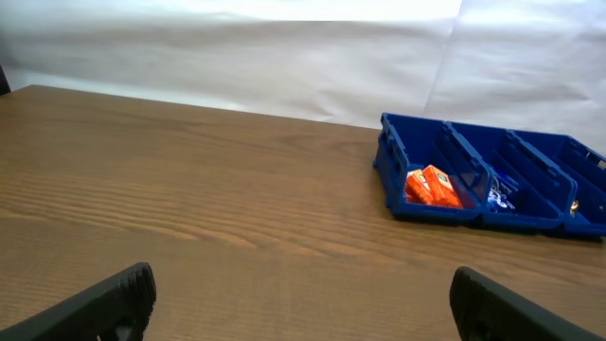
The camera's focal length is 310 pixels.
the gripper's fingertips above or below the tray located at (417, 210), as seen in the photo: below
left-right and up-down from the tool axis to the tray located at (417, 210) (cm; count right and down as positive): 13, 13
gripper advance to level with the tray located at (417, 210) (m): 0.24
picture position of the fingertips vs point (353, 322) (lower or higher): higher
